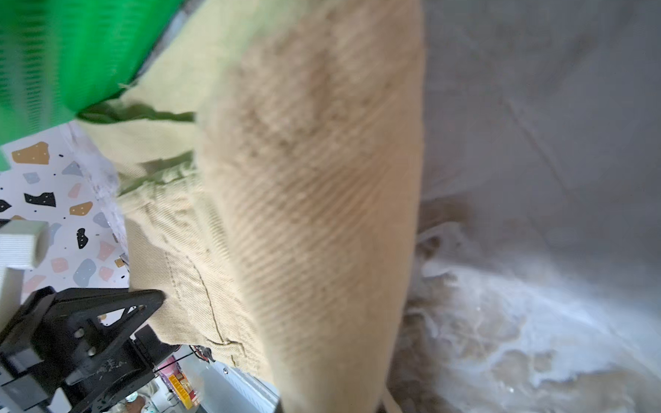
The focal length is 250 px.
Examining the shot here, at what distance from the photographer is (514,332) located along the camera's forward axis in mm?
102

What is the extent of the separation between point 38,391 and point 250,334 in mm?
155

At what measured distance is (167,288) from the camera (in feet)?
0.80

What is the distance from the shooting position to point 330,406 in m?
0.06

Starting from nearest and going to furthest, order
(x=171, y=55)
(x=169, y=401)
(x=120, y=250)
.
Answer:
(x=171, y=55)
(x=120, y=250)
(x=169, y=401)

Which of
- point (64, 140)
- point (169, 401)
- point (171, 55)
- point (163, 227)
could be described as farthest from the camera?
point (169, 401)

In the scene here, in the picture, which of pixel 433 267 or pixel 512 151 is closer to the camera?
pixel 512 151

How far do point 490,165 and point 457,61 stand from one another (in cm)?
3.4

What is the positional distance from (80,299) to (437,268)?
289mm

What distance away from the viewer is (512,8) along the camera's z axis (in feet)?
0.23

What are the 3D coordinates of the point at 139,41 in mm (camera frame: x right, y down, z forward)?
(-112, -90, 149)

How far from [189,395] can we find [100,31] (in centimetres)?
98.1

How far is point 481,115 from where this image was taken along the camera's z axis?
0.267 ft

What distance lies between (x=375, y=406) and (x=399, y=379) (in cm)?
11.5

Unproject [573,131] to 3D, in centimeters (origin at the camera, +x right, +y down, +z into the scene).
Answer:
(6.9, -2.0, 7.0)

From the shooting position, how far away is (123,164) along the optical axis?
22.6cm

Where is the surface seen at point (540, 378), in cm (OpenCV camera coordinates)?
(8.7, 6.7, 10.2)

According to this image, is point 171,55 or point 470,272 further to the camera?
point 171,55

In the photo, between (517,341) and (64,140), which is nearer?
(517,341)

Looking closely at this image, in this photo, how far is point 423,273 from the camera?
11.7cm

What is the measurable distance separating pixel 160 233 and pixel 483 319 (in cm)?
22.7

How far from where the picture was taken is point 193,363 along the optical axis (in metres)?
0.61

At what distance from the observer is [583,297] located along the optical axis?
0.08 m
